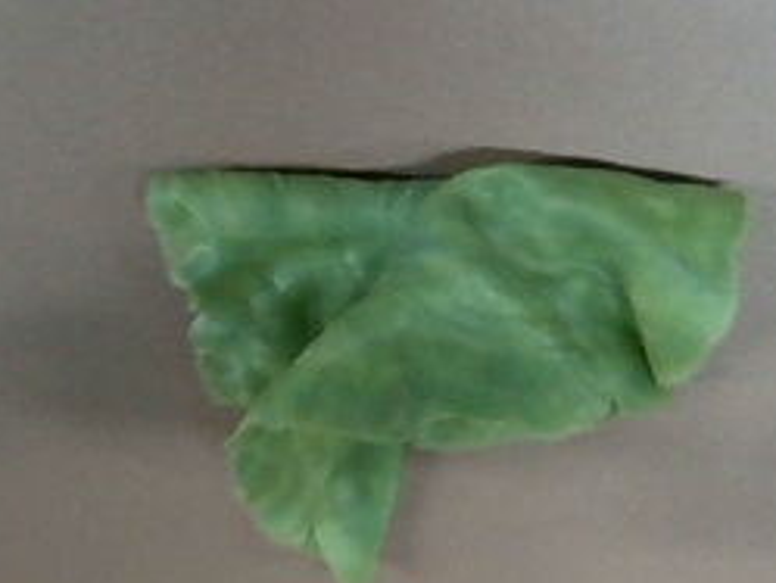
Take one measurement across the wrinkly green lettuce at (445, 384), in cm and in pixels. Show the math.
Real size ≈ 9.3 cm
Edges: (207, 389), (687, 379)
Apparent size = √((687 − 207)² + (389 − 379)²) = 480 px
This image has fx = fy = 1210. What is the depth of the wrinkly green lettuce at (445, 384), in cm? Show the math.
Distance = focal length × real size ÷ apparent size = 1210 × 9.3 ÷ 480 = 23.4 cm
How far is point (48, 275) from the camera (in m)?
0.24
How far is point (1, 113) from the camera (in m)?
0.23
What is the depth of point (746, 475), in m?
0.25
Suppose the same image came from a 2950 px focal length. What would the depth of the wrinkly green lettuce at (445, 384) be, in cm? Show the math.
Distance = focal length × real size ÷ apparent size = 2950 × 9.3 ÷ 480 = 57.2 cm
